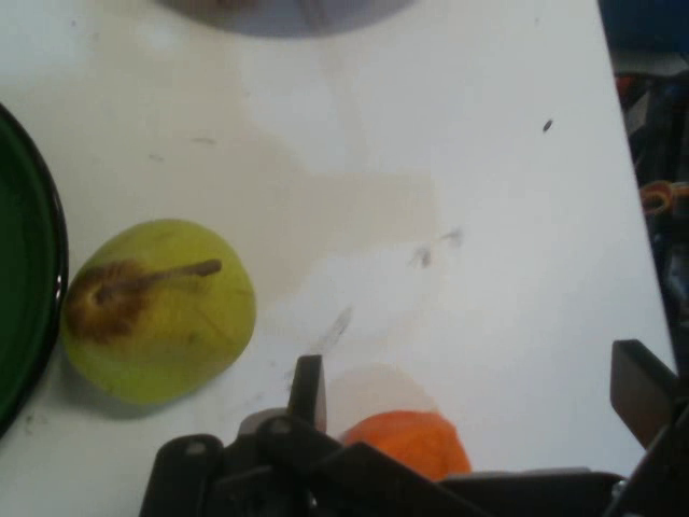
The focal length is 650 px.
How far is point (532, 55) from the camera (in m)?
0.374
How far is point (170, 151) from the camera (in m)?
0.335
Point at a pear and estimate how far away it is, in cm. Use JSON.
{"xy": [163, 312], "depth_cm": 23.6}
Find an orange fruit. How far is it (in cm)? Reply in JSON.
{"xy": [415, 442], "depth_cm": 26.6}
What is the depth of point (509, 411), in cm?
32.3
